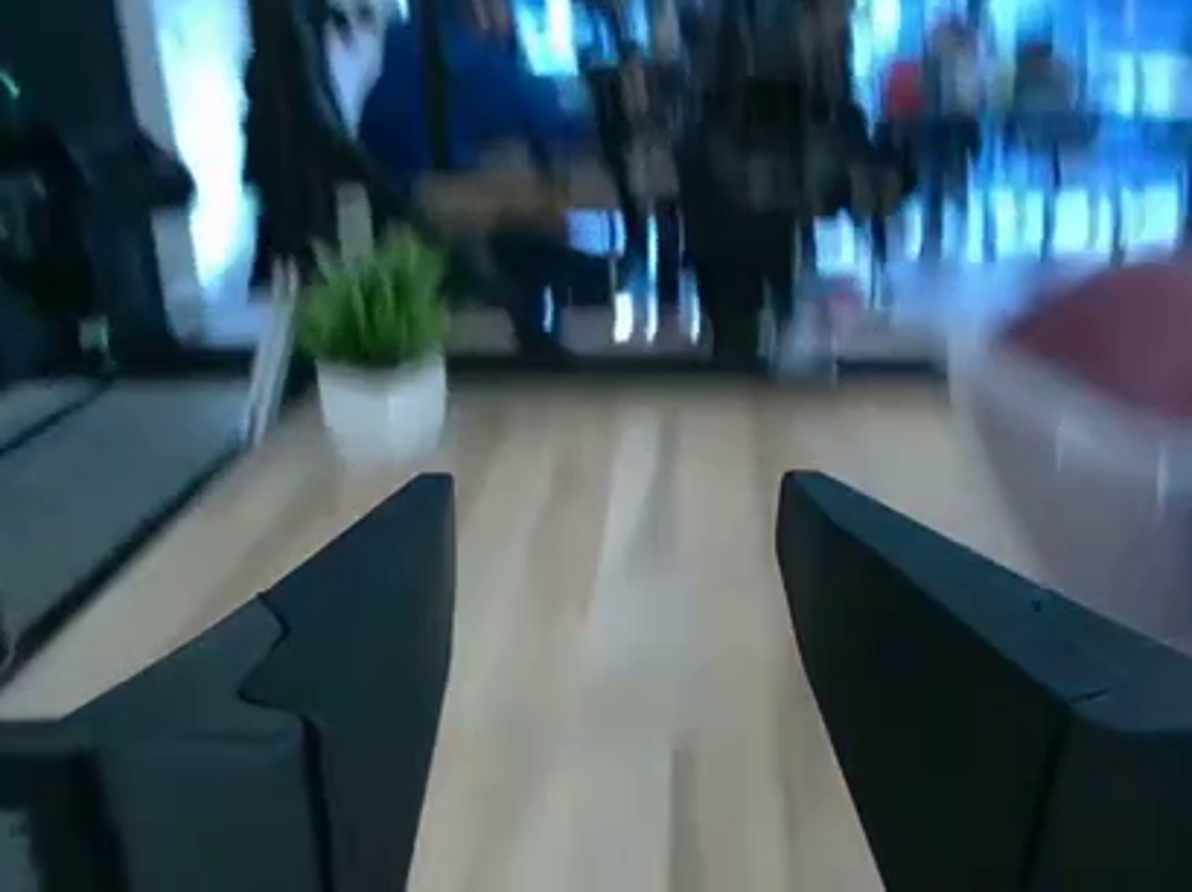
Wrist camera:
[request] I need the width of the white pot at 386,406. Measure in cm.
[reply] Just about 8.6 centimetres.
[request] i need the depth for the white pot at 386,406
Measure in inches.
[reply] 25.5 inches or so.
